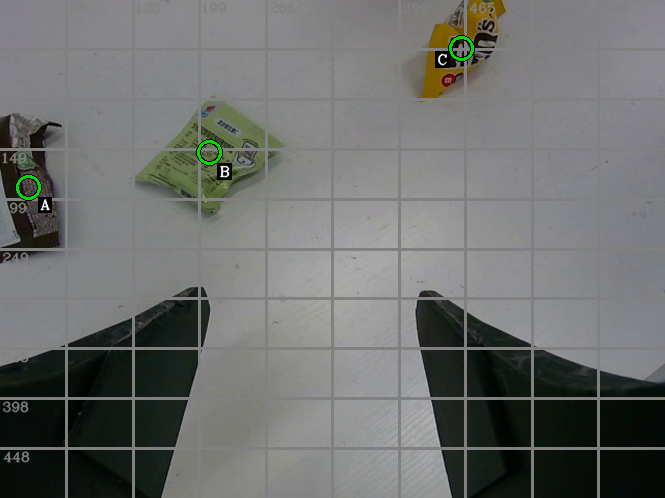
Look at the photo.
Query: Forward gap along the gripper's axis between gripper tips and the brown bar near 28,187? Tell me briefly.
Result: Looks like 6.3 inches.
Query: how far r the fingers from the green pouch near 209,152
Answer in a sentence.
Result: It measures 9.7 inches.
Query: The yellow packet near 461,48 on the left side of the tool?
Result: Nope
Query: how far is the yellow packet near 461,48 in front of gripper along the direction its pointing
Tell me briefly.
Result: Something like 10.9 inches.
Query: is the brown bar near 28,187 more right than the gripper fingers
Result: Nope
